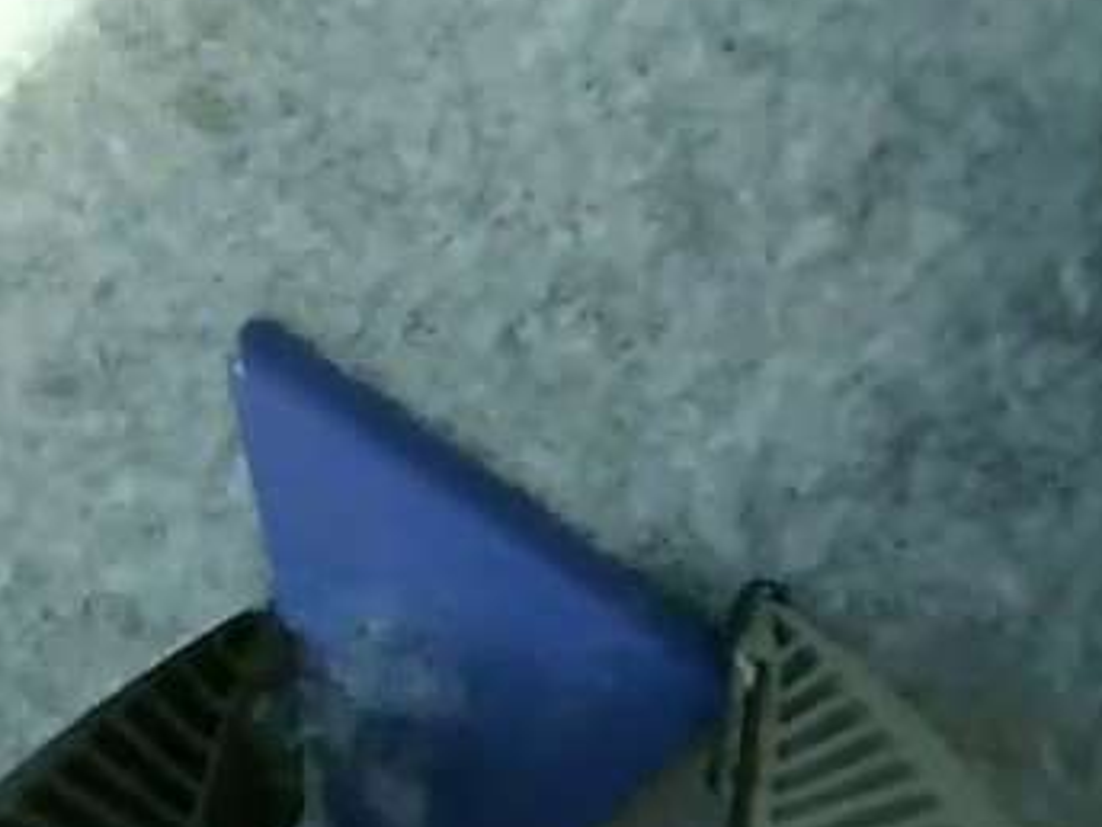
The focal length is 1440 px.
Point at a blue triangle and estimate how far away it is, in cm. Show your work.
Pixel: (456, 684)
Edge pixels: (298, 679), (672, 590)
Size in pixels = sqrt((672 - 298)^2 + (679 - 590)^2) = 384 px
Real size ≈ 3.1 cm
Distance = focal length * real size / size in pixels = 1440 * 3.1 / 384 = 11.6 cm
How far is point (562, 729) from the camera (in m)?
0.116
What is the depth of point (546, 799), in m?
0.120
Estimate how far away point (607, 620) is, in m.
0.113
